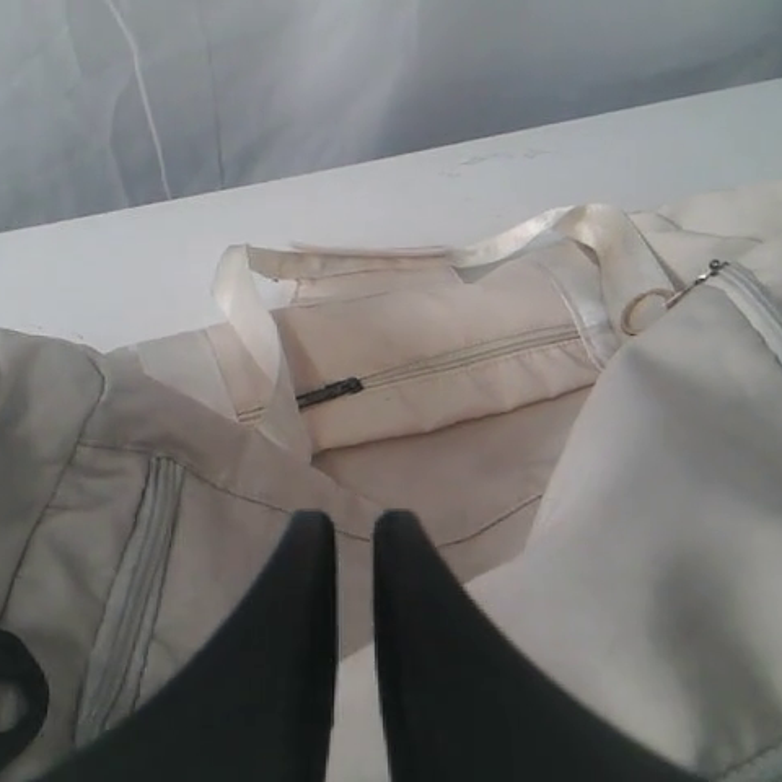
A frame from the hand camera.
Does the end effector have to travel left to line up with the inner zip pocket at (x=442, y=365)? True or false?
False
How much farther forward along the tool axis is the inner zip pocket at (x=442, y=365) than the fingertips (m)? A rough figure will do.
Around 0.32 meters
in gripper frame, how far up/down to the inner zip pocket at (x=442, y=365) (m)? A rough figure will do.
Down: 0.09 meters
